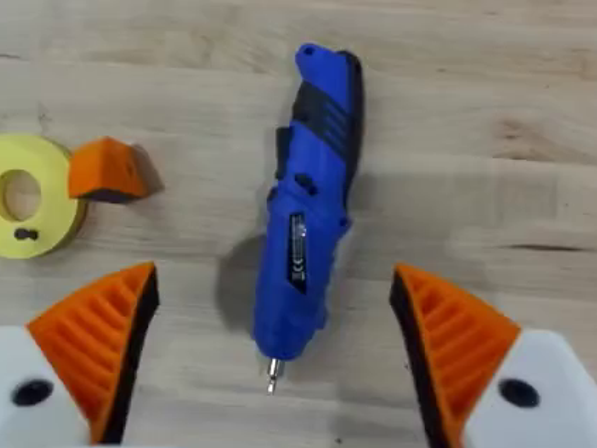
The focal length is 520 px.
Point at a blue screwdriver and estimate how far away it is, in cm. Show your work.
Position in the image: (319, 142)
Opposite edges: (291, 359), (329, 50)
Size in pixels = √((329 - 291)² + (359 - 50)²) = 311 px
True size ≈ 19.8 cm
Depth = focal length · true size / size in pixels = 520 · 19.8 / 311 = 33.1 cm
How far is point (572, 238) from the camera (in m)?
0.356
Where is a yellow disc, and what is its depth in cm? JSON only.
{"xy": [9, 153], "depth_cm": 36.3}
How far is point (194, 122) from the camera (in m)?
0.369
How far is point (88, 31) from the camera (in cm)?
37.1
